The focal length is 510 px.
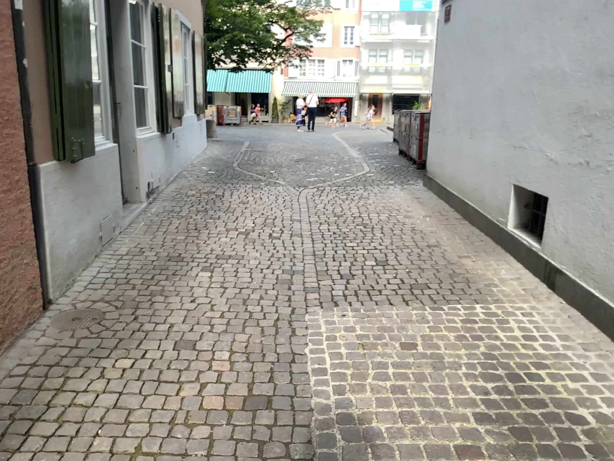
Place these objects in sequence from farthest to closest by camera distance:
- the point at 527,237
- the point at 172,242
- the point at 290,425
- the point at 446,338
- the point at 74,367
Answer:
1. the point at 172,242
2. the point at 527,237
3. the point at 446,338
4. the point at 74,367
5. the point at 290,425

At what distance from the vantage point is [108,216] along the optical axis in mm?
4281

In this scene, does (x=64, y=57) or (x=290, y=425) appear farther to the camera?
(x=64, y=57)

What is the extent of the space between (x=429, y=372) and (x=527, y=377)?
1.56ft

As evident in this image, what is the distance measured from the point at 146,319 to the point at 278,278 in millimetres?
1059

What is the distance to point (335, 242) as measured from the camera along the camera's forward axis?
182 inches

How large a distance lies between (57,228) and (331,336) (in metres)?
1.86

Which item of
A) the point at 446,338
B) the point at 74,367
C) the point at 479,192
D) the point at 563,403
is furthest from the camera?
the point at 479,192

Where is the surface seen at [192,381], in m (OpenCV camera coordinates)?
(-0.53, 0.72, 2.45)

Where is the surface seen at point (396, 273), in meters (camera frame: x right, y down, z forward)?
(0.71, 0.33, 3.87)

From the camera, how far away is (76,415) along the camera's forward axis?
217cm

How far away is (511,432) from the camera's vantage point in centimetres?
212

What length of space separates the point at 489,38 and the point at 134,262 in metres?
3.79

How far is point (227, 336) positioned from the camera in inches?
114

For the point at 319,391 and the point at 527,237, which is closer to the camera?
the point at 319,391

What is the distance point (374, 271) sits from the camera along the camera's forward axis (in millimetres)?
3922

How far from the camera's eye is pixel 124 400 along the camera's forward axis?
2281mm

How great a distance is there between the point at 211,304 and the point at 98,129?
205 centimetres

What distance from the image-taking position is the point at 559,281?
344 centimetres

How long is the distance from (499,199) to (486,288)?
1.22 m

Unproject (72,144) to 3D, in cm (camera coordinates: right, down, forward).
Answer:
(-152, -57, 337)

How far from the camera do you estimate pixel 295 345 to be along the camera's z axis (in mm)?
2811

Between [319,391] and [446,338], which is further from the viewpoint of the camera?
[446,338]
